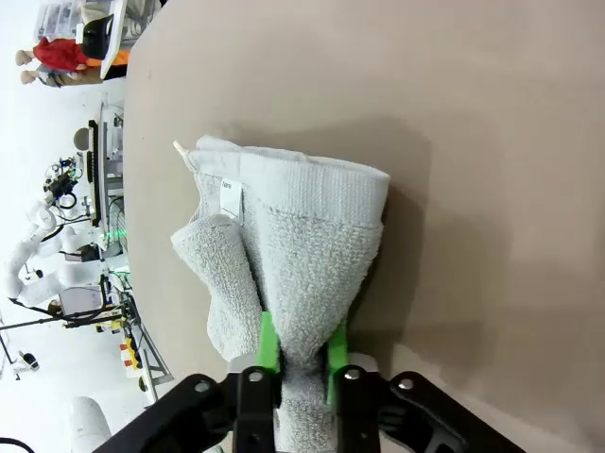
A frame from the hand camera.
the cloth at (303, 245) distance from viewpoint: 122 millimetres
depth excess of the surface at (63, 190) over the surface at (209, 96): 1180 millimetres
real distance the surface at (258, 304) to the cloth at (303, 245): 61 millimetres
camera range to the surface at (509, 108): 90 millimetres
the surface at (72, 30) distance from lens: 3070 millimetres
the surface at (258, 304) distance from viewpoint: 169 millimetres
